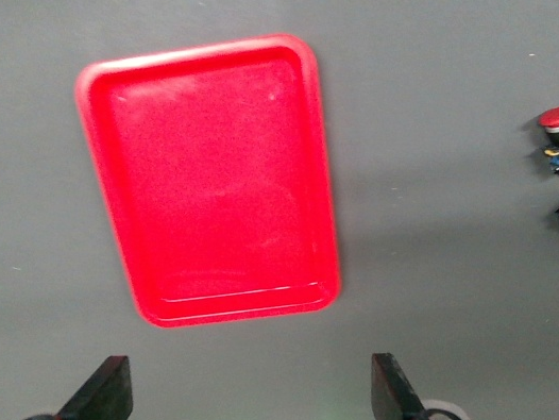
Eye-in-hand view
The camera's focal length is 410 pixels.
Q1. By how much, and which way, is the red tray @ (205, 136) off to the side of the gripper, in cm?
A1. 7.7 centimetres to the left.

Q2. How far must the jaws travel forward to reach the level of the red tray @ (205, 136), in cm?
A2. 33.9 centimetres in the pointing direction.

